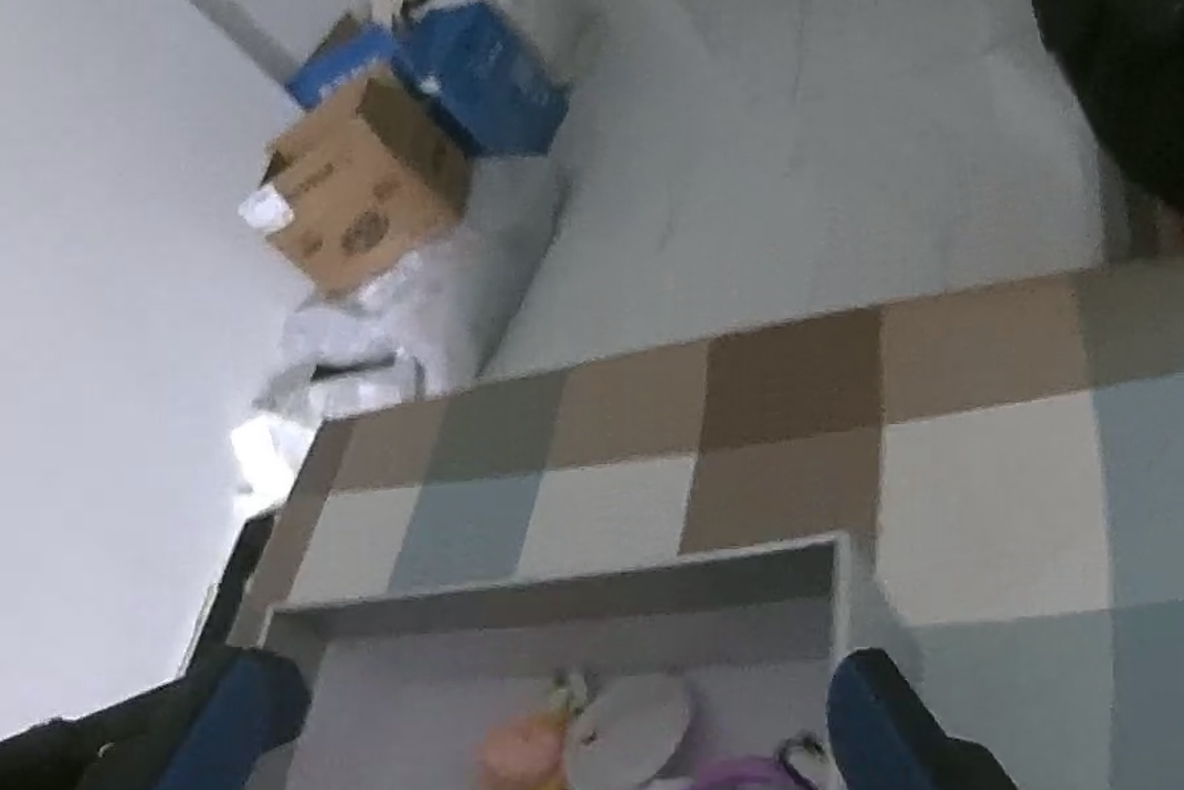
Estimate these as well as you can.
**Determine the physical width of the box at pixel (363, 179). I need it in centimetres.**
Close to 29.3 cm.

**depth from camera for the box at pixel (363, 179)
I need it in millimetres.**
Around 1067 mm.

